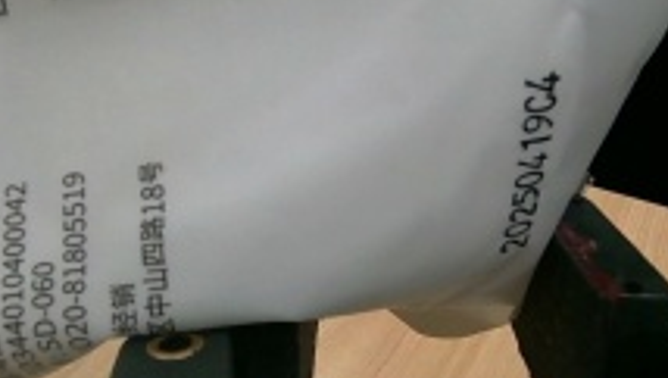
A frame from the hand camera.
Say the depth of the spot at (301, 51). It's roughly 7.0 cm from the lens.
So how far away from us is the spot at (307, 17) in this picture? That's 7.0 cm.
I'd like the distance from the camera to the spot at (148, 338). 7.3 cm.
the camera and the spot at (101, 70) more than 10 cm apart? No.
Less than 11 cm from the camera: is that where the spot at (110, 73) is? Yes.
